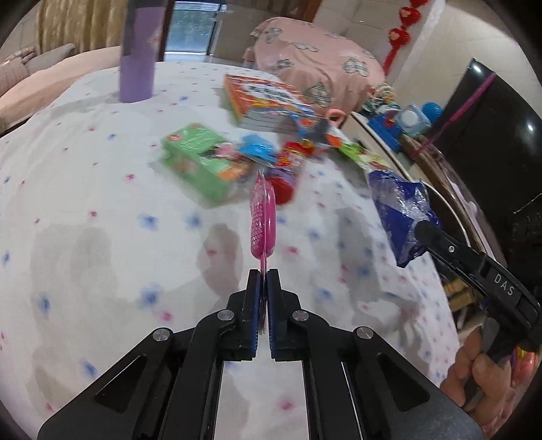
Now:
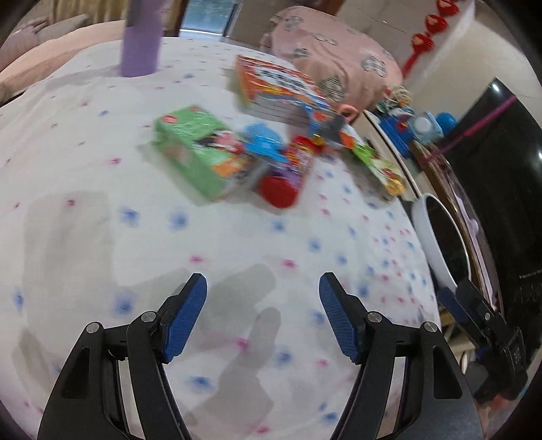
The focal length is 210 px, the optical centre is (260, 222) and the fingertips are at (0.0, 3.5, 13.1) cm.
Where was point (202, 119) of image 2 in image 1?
[203, 134]
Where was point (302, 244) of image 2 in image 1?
[303, 234]
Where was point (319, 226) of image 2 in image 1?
[316, 218]
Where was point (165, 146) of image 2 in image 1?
[174, 161]
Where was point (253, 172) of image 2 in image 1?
[251, 176]
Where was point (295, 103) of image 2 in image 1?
[283, 113]
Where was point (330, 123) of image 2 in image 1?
[317, 127]
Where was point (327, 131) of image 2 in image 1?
[314, 135]
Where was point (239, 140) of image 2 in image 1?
[237, 150]
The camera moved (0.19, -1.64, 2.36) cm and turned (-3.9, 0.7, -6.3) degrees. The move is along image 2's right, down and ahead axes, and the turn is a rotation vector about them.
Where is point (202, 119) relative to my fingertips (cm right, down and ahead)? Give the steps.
Match in image 1: (203, 134)
Lens distortion: too large to triangulate
Depth ≈ 15.9 cm
Right of the camera ≈ -5.0 cm
Down from the camera ≈ -8.8 cm
Offset = (right, down, depth) − fingertips = (-5.0, -8.8, 15.9) − (0.0, 3.5, 13.1) = (-5.0, -12.3, 2.8) cm
Between the fingers? no
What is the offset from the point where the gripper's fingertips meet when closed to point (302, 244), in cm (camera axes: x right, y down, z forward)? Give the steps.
Match in image 1: (303, 234)
Lens distortion: small
Corrected for the turn = (303, 234) rotated by (3.9, -0.7, 6.3) degrees = (299, 224)
Parallax in y = 224 − 244 = -20 px
Pixels from centre = 224 − 222 = 2 px
Depth = (focal length × move down − pixels from centre × move ahead) ÷ parallax = (210 × (-1.64) − 2 × 2.36) ÷ (-20) = (-344.4 − 4.72) ÷ (-20) = -349.12 ÷ (-20) = 17.5 cm
Right of the camera = (x − centre x) × depth ÷ focal length = (302 − 260) × 17.5 ÷ 210 = 3.5 cm
Down from the camera = (y − centre y) × depth ÷ focal length = (244 − 222) × 17.5 ÷ 210 = 1.8 cm
Offset = (right, down, depth) − fingertips = (3.5, 1.8, 17.5) − (0.0, 3.5, 13.1) = (3.5, -1.7, 4.4) cm
Between the fingers? no
